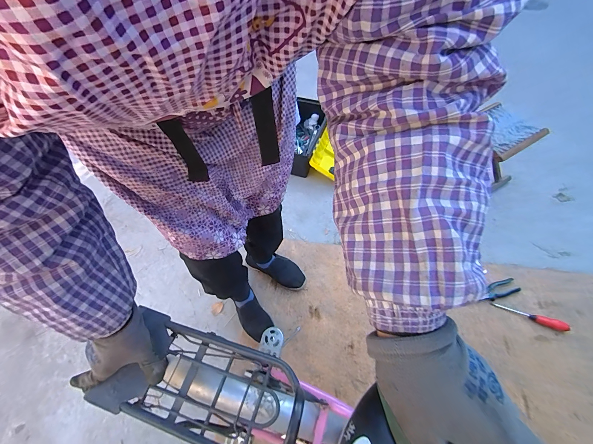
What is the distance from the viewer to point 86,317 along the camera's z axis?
12.65 inches

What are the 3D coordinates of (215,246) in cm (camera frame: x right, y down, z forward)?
(-17.6, 5.3, 59.3)

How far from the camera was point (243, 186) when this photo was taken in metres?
0.62

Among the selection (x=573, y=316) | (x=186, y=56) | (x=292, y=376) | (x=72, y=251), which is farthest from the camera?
(x=573, y=316)

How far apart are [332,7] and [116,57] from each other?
140 millimetres

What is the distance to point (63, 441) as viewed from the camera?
80.1cm

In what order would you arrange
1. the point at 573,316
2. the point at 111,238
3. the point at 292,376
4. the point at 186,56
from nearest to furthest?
the point at 186,56 < the point at 111,238 < the point at 292,376 < the point at 573,316

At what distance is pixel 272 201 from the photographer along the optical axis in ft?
2.37

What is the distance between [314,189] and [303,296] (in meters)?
0.53

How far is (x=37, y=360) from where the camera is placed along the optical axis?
0.93m

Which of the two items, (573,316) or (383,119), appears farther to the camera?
(573,316)

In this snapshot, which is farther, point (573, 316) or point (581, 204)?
point (581, 204)

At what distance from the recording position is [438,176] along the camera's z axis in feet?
0.60

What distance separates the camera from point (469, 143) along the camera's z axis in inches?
7.41

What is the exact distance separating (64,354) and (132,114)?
112.6cm

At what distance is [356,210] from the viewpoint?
229 millimetres

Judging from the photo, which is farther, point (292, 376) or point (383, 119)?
point (292, 376)

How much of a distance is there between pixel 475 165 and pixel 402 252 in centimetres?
8.7

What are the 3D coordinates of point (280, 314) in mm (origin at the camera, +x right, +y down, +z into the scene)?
(-59, 330, 977)

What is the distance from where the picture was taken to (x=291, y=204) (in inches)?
50.07

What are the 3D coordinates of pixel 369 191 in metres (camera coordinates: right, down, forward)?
(0.057, -0.024, 0.211)

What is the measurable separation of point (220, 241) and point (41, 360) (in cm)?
87.6

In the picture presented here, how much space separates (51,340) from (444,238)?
1.28m
